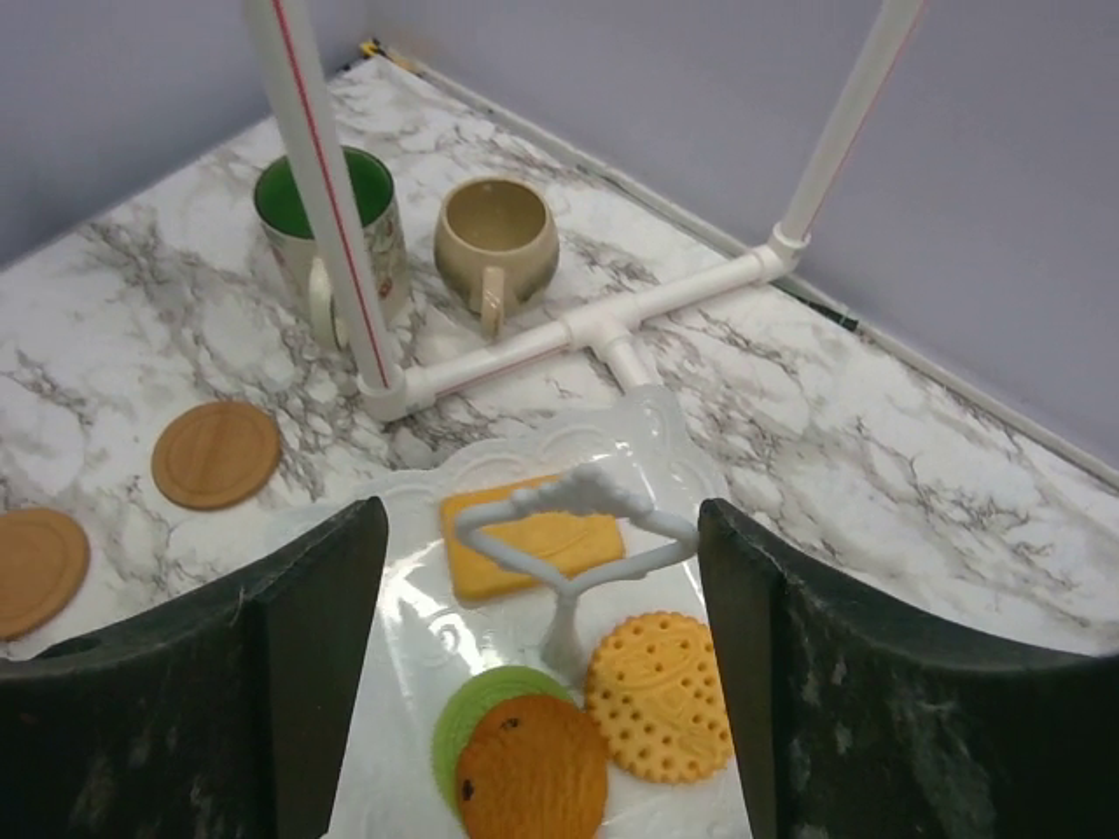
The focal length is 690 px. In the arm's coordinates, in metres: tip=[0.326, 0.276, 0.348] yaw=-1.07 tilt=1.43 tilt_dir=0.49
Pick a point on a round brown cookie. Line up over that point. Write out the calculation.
Round brown cookie: pixel (530, 778)
Where the gripper would land: (526, 620)
Offset right in the image ≈ 0.002 m
Offset up in the image ≈ -0.046 m
Image right, in the arm's axes = (cos(yaw), sin(yaw)) = (cos(-1.07), sin(-1.07)) = (0.480, -0.877)
Image up, in the arm's axes = (-sin(yaw), cos(yaw)) = (0.877, 0.480)
Move = offset right * image right + offset up * image up = 0.002 * (0.480, -0.877) + (-0.046) * (0.877, 0.480) = (-0.039, -0.024) m
New position = tip + move = (0.326, 0.276) + (-0.039, -0.024) = (0.287, 0.252) m
Distance to move = sqrt((-0.039)^2 + (-0.024)^2) = 0.046 m
Lined up before moving (within 0.02 m)? 0.046 >= 0.02, so no
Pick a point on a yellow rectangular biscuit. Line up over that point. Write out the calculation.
Yellow rectangular biscuit: pixel (572, 542)
Where the gripper would land: (526, 620)
Offset right in the image ≈ 0.015 m
Offset up in the image ≈ 0.023 m
Image right, in the arm's axes = (cos(yaw), sin(yaw)) = (cos(-1.07), sin(-1.07)) = (0.480, -0.877)
Image up, in the arm's axes = (-sin(yaw), cos(yaw)) = (0.877, 0.480)
Move = offset right * image right + offset up * image up = 0.015 * (0.480, -0.877) + 0.023 * (0.877, 0.480) = (0.027, -0.002) m
New position = tip + move = (0.326, 0.276) + (0.027, -0.002) = (0.353, 0.274) m
Distance to move = sqrt(0.027^2 + (-0.002)^2) = 0.027 m
Lined up before moving (within 0.02 m)? 0.027 >= 0.02, so no
